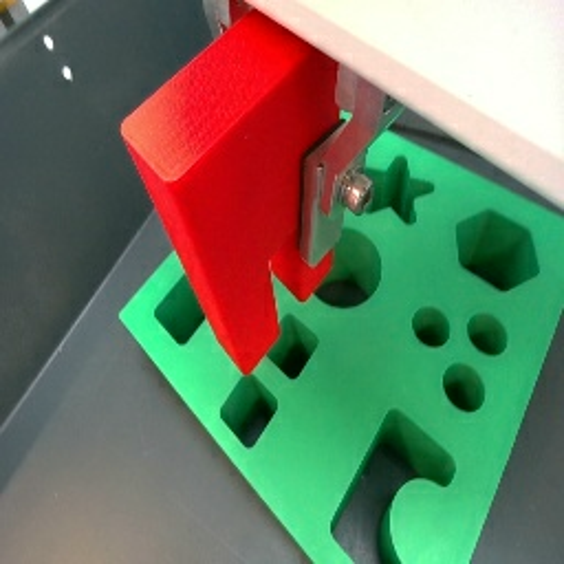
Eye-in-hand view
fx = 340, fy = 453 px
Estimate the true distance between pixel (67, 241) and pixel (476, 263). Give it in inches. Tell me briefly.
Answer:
Roughly 13.4 inches.
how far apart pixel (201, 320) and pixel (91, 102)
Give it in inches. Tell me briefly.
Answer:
They're about 6.8 inches apart.
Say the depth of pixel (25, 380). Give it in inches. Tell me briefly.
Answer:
Its depth is about 10.9 inches.
